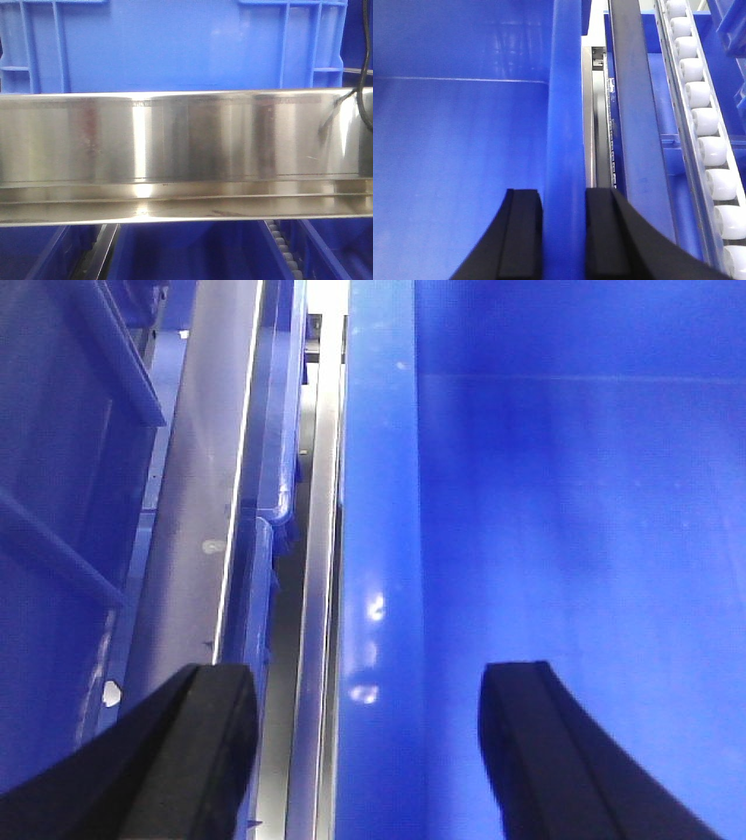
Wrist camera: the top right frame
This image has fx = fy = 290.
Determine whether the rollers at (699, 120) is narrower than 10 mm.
No
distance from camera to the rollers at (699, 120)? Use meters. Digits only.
0.307
